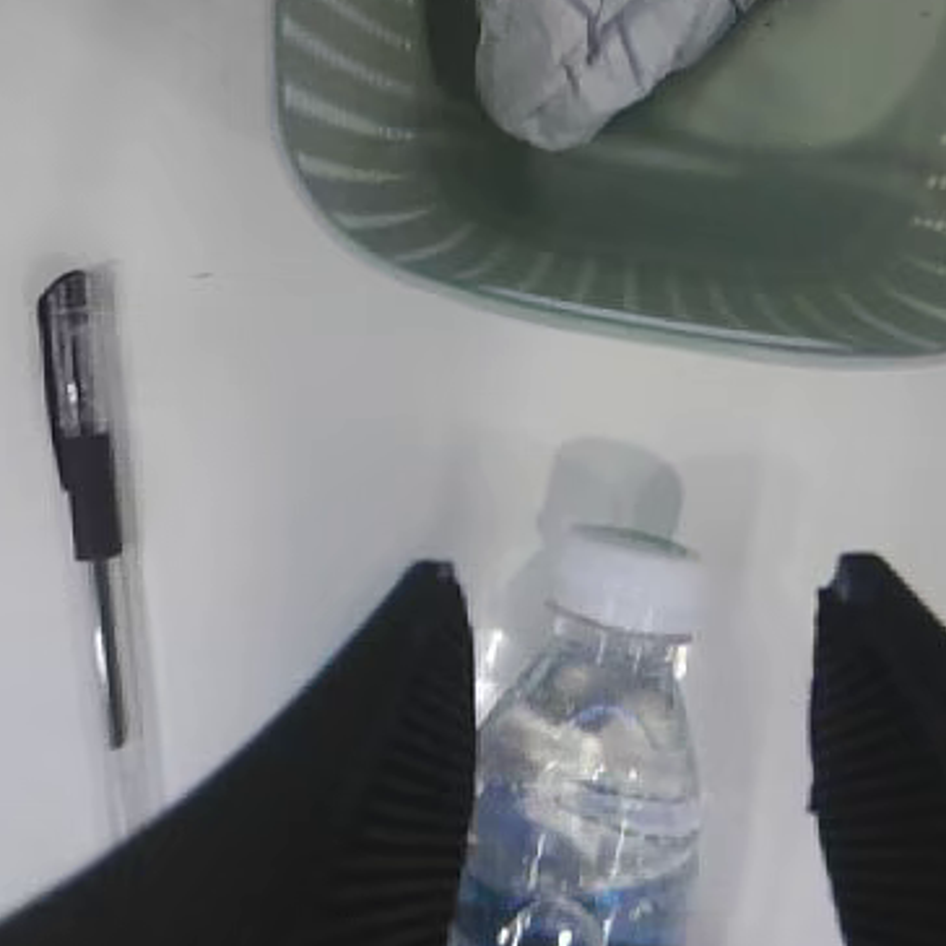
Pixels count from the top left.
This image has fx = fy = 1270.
how far till the fingertips are even with the pen
(in mm) Roughly is fine. Digits only. Answer: 177
For the TCP to reach the bottle @ (573,910), what translation is needed in the TCP frame in mm? Roughly is fine. Digits only. Positive means right and down and forward. Answer: -12, 139, 87
The gripper must shift which way to line up with the pen, left or right? Answer: left
